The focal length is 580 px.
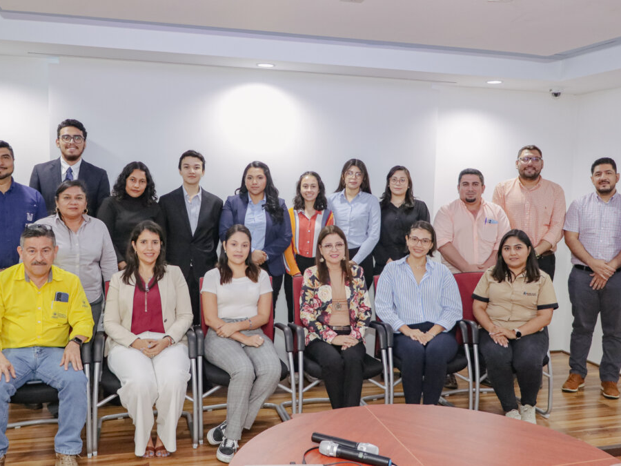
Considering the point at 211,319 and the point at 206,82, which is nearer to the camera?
the point at 211,319

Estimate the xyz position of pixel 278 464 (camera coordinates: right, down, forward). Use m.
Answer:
(-0.11, 0.83, 2.07)

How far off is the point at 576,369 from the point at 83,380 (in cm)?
387

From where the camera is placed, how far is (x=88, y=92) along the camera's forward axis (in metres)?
4.76

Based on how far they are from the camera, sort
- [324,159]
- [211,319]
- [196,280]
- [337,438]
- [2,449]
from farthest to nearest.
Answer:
[324,159]
[196,280]
[211,319]
[2,449]
[337,438]

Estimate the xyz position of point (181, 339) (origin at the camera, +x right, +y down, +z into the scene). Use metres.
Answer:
(-0.84, 0.69, 3.74)

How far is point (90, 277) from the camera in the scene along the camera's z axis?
3.95m

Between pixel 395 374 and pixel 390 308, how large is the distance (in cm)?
100

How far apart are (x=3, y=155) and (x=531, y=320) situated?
3.86 m

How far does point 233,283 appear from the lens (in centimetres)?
393

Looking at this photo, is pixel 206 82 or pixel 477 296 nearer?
pixel 477 296

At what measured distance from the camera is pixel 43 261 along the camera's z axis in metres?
3.36

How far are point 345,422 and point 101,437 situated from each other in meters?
2.04

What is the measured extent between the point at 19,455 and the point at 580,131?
224 inches

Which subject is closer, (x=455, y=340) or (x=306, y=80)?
(x=455, y=340)

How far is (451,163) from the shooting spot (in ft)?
18.9

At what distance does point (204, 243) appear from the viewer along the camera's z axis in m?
4.56

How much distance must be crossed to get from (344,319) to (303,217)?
108 cm

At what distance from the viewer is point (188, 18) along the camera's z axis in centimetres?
398

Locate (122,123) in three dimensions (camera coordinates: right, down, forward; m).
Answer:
(-1.59, -0.92, 4.86)

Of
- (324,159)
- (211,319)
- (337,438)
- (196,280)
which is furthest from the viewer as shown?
(324,159)

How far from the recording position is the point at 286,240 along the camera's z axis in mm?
4596

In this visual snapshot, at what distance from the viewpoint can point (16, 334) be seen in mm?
3378
